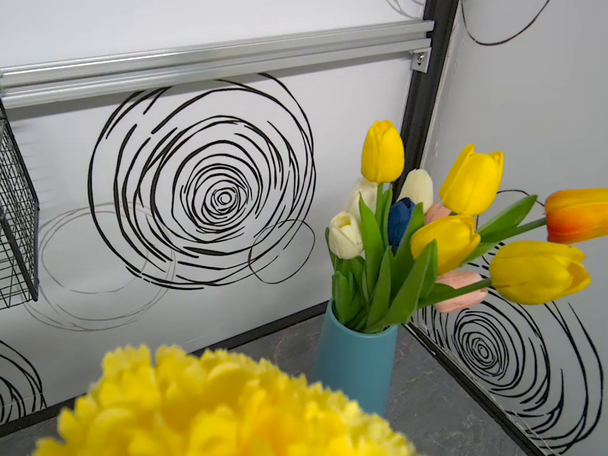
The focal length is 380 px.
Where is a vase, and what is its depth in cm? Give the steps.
Pixel: (353, 364)
Endpoints: (318, 349), (392, 368)
Apparent size = √((392 − 318)² + (368 − 349)²) = 76 px
Actual size ≈ 7.7 cm
Distance = focal length × actual size / apparent size = 380 × 7.7 / 76 = 38.5 cm
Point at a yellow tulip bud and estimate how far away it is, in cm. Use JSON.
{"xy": [538, 273], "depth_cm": 19.5}
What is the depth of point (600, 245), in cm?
41.3
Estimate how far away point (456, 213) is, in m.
0.27
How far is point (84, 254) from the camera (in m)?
0.50
